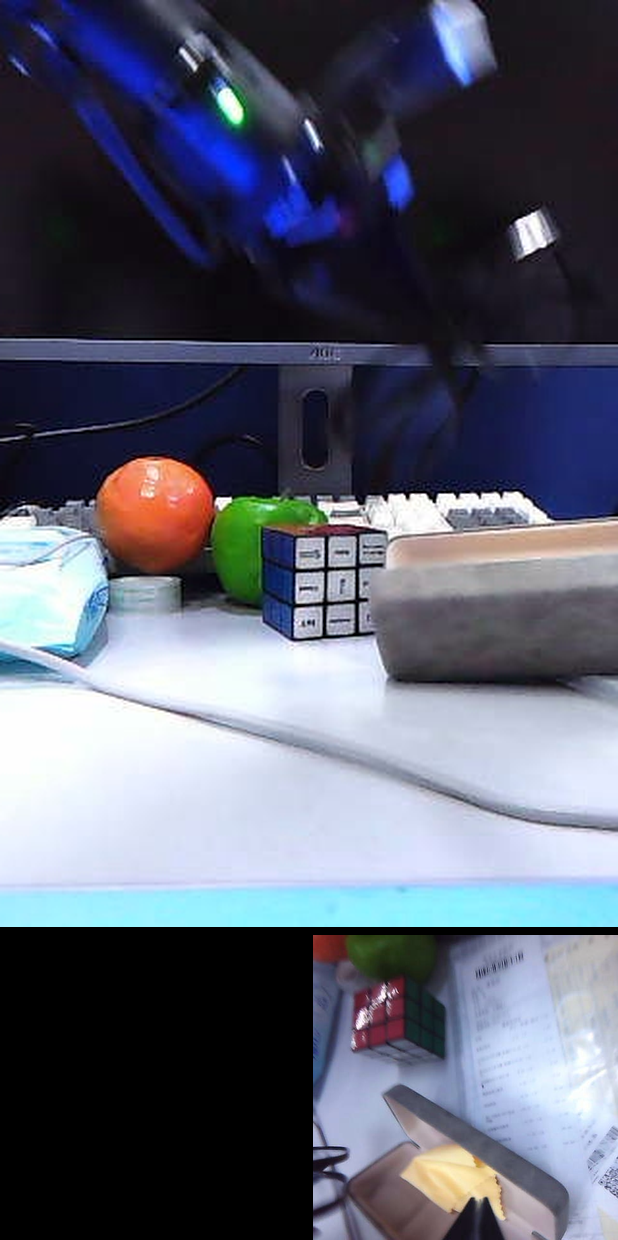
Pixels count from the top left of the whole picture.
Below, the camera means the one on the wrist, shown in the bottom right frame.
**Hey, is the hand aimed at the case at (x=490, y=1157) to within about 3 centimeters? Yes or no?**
no

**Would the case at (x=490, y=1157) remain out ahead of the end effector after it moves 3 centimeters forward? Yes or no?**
yes

